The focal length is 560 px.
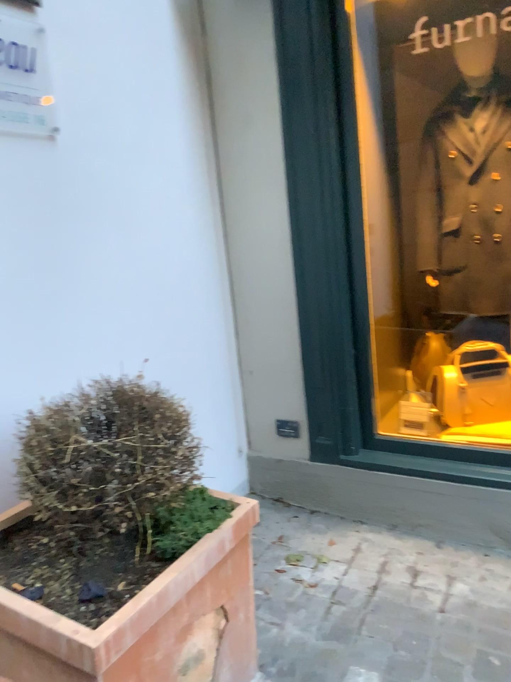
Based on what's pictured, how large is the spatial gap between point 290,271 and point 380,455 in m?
0.83

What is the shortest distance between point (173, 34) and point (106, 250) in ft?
3.06

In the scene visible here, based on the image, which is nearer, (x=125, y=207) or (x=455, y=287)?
(x=125, y=207)

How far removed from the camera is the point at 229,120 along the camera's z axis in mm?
2285

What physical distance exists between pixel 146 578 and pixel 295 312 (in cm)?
135

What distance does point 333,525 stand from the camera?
2.29 metres

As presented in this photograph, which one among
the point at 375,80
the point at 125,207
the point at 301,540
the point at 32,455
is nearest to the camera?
the point at 32,455

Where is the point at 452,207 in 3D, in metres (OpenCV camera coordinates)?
(0.86, -0.55, 2.44)

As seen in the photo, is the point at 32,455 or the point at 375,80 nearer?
the point at 32,455

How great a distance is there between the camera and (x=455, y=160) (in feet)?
7.90

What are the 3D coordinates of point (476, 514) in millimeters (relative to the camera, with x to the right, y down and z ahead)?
(817, 664, 2070)

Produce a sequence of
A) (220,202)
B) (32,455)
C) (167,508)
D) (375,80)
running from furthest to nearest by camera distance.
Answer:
(375,80), (220,202), (167,508), (32,455)

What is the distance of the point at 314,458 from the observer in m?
2.42

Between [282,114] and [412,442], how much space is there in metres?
1.38

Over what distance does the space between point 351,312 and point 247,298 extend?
46 cm

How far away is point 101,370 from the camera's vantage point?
5.99 ft

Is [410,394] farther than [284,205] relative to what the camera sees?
Yes

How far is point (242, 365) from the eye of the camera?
8.18ft

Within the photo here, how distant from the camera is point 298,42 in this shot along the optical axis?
2092 millimetres

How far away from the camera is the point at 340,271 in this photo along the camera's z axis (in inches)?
88.0

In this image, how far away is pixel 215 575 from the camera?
4.27ft

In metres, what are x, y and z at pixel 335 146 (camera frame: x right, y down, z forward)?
(0.31, -0.71, 2.15)

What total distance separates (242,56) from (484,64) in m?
1.63
